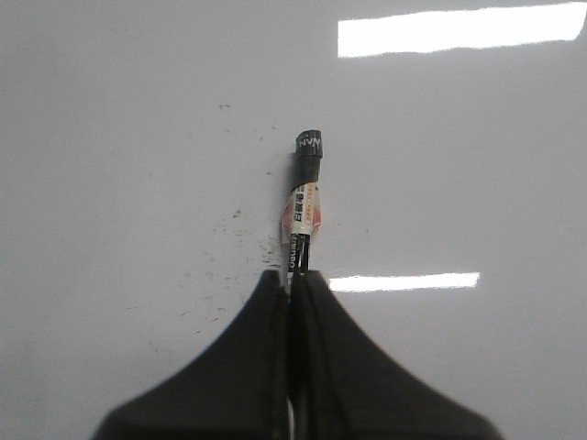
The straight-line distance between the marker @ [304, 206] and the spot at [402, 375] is 10 inches.
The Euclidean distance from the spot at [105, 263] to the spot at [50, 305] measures 2 inches.
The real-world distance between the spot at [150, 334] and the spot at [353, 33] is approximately 12 inches.
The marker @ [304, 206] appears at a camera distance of 13 inches.
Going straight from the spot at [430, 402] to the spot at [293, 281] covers 2 inches.
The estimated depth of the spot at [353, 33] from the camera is 15 inches.
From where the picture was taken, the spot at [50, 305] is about 13 inches away.
